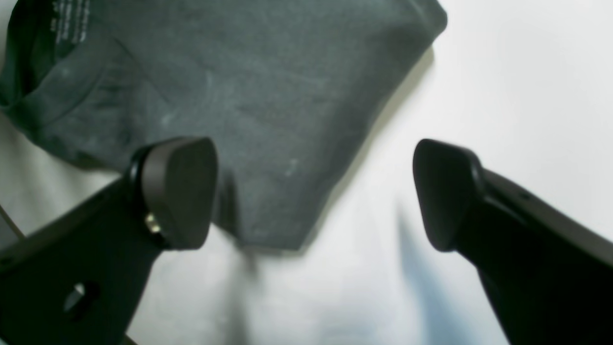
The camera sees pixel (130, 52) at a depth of 0.171m.
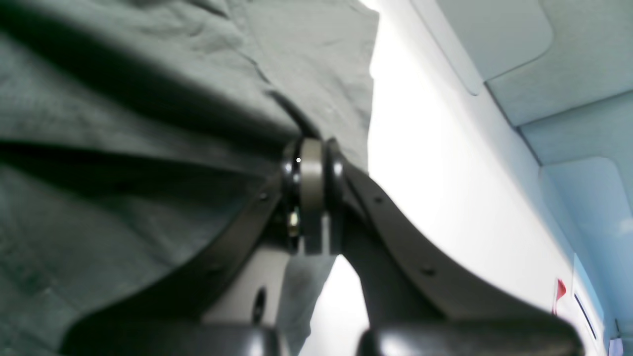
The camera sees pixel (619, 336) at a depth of 0.657m.
